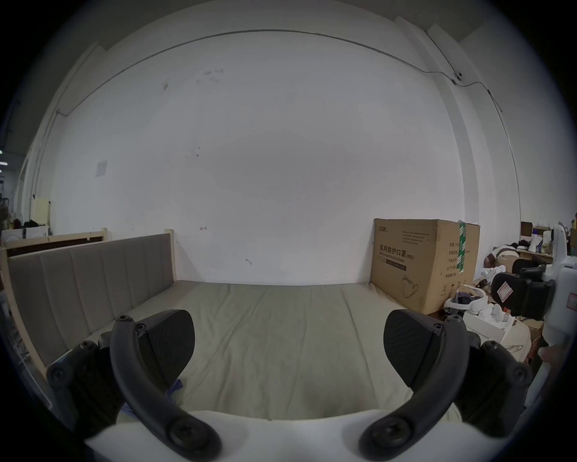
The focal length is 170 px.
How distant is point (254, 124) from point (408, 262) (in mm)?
1380

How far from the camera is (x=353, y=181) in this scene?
3.871 feet

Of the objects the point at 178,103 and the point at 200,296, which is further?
the point at 178,103

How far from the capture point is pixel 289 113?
1.112 meters

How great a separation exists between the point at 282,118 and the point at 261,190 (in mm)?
596

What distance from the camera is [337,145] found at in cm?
115.4

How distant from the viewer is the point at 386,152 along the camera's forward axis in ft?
3.898

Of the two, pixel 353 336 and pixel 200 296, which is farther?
pixel 200 296

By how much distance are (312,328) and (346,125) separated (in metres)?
1.406

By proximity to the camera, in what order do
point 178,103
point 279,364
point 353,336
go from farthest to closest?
point 178,103, point 353,336, point 279,364

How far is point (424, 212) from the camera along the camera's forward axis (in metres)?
1.255

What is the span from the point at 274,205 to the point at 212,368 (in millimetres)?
980

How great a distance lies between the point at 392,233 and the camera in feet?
3.206

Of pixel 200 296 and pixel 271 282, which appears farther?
pixel 271 282

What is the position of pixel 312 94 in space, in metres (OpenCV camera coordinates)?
(0.193, -1.143, 1.113)

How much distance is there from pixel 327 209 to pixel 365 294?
2.080 feet

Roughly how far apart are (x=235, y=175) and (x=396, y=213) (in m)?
1.290

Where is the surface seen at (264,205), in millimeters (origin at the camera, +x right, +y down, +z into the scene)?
(-164, -177, 1141)

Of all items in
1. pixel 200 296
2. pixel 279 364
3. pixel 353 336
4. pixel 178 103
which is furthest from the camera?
pixel 178 103

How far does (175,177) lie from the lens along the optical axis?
1.072m

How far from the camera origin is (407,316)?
6.3 cm

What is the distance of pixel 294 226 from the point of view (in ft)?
3.821

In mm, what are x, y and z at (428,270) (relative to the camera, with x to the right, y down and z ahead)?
(689, 192, 646)
